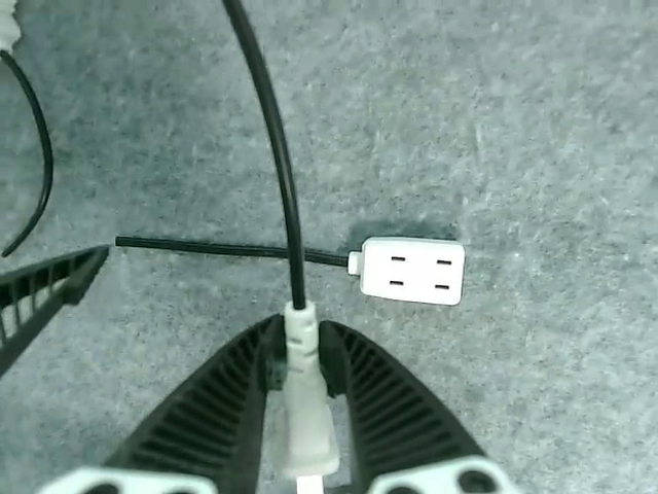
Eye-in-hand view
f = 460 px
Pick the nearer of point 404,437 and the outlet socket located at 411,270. Point 404,437.
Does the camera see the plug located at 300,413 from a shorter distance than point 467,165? Yes.
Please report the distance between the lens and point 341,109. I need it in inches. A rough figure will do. Around 9 in.
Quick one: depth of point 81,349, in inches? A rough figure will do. Around 11 in.
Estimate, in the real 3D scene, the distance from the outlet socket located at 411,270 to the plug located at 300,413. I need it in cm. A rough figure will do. Around 12 cm.
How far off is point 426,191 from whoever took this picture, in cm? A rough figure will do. Around 23 cm.
